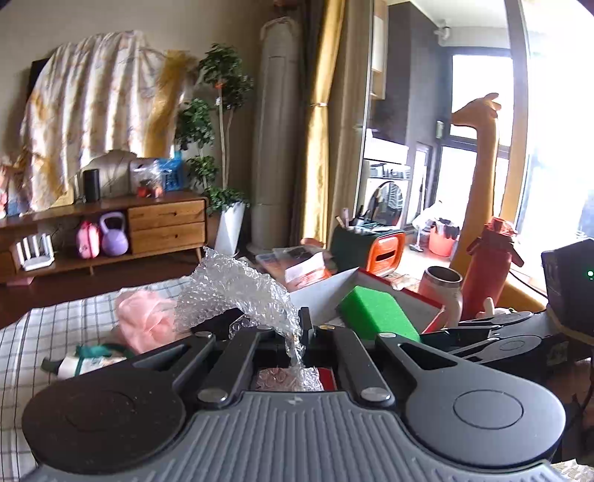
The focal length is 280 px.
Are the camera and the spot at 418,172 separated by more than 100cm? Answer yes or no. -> yes
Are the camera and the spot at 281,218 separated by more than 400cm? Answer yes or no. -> no
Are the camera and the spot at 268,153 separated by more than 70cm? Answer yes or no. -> yes
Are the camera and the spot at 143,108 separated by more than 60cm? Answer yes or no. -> yes
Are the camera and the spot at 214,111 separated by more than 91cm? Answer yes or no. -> yes
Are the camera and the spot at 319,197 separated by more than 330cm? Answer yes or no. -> no
